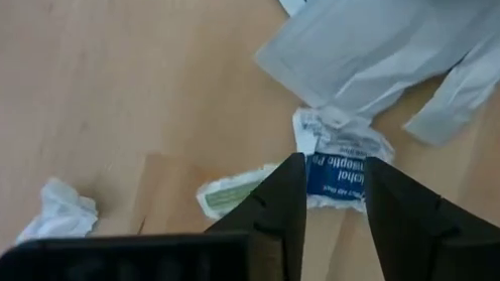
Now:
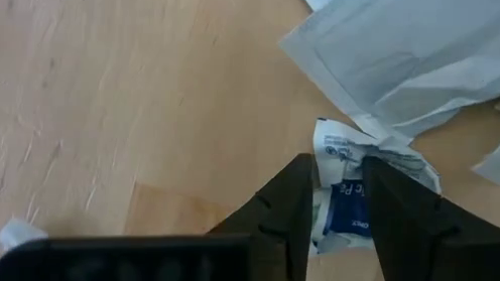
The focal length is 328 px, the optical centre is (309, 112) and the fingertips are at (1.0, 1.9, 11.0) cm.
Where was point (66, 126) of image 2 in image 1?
[91, 109]
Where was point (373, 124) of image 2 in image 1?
[336, 112]
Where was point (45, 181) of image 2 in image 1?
[76, 151]
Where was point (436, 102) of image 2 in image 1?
[383, 87]
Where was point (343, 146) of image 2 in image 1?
[314, 124]
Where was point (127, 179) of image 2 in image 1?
[140, 151]
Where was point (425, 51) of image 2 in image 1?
[365, 50]
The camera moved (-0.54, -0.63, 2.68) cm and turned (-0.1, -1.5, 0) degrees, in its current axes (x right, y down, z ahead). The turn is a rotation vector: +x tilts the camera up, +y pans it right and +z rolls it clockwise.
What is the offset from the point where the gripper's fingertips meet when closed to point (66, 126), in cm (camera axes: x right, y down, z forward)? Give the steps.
In image 1: (91, 109)
Lens distortion: small
Corrected for the turn = (91, 109) rotated by (0.1, 1.5, 0) degrees = (103, 108)
Disparity in x = 103 - 66 = 37 px
Pixels from centre = 103 - 309 = -206 px
Depth = (focal length * move right - pixels from centre * move ahead) / disparity = (328 * (-0.54) - (-206) * 2.68) / 37 = (-177.12 - (-552.08)) / 37 = 374.96 / 37 = 10.1 cm
Right of the camera = (x - centre x) * depth / focal length = (66 - 309) * 10.1 / 328 = -7.5 cm
Down from the camera = (y - centre y) * depth / focal length = (126 - 112) * 10.1 / 328 = 0.4 cm
From the fingertips = (right, down, depth) - fingertips = (-7.5, 0.4, 10.1) - (1.0, 1.9, 11.0) = (-8.5, -1.5, -0.9) cm
Is that point where the fingertips would close? no
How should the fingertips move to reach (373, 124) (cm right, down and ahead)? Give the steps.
In image 1: (336, 112)
Lens distortion: small
Corrected for the turn = (336, 112) rotated by (0.1, 1.5, 0) degrees = (345, 111)
Disparity in x = 345 - 373 = -28 px
Pixels from centre = 345 - 309 = 36 px
Depth = (focal length * move right - pixels from centre * move ahead) / disparity = (328 * (-0.54) - 36 * 2.68) / (-28) = (-177.12 - 96.48) / (-28) = -273.6 / (-28) = 9.8 cm
Right of the camera = (x - centre x) * depth / focal length = (373 - 309) * 9.8 / 328 = 1.9 cm
Down from the camera = (y - centre y) * depth / focal length = (124 - 112) * 9.8 / 328 = 0.4 cm
From the fingertips = (right, down, depth) - fingertips = (1.9, 0.4, 9.8) - (1.0, 1.9, 11.0) = (0.9, -1.5, -1.2) cm
Is that point where the fingertips would close? no
